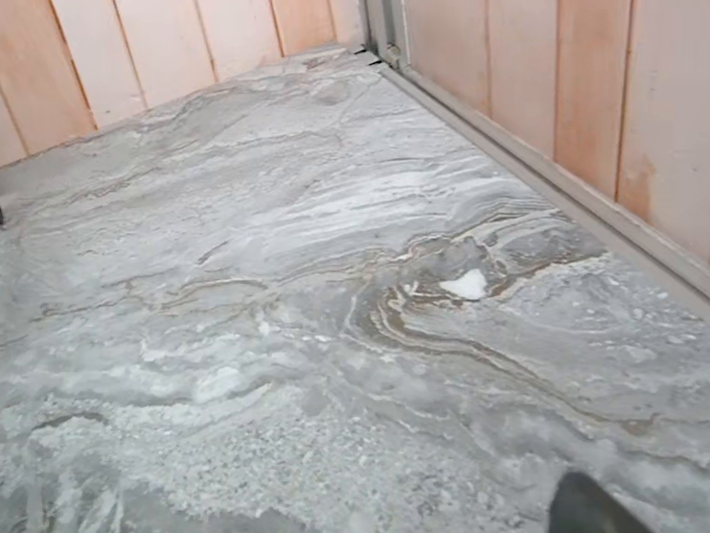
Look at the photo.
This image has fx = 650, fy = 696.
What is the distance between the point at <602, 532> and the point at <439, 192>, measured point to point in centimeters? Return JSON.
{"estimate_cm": 30.9}
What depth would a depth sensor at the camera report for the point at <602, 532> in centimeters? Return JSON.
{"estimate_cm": 9.7}
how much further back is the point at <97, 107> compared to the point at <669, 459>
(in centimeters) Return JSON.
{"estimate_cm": 26.6}
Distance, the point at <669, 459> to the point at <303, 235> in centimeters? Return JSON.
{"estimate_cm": 19.8}
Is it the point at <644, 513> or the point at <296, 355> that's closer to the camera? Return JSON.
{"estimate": "point at <644, 513>"}
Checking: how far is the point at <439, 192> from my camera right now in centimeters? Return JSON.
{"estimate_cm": 39.6}
